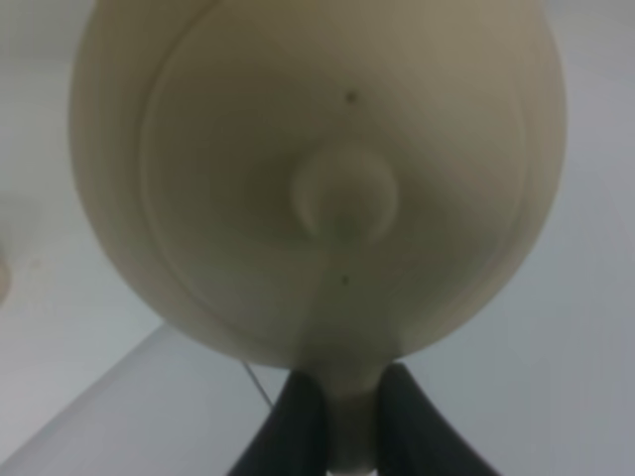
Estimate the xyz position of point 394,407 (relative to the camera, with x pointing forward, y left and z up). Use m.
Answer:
(0.098, -0.012, -0.027)

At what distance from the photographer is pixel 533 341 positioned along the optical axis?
43.0 centimetres

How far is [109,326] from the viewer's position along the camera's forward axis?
1.335 feet

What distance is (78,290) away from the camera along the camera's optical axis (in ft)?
1.06

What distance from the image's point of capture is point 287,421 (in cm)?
9.3

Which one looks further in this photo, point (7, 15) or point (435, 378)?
point (435, 378)

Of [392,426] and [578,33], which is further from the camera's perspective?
[578,33]

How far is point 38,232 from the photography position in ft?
0.81

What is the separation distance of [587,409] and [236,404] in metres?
0.25

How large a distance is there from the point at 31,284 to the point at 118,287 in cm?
7.7

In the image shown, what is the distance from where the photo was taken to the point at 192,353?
47.5 centimetres

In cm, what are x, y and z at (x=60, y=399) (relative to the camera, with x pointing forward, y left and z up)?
(48.5, 20.7, -12.8)

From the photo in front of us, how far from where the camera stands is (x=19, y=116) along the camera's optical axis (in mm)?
182

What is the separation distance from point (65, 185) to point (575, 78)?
1.109 ft

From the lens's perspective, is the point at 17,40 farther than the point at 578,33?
No

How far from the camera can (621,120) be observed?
0.40 m

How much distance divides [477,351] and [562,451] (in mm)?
86

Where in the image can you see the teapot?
[317, 169]
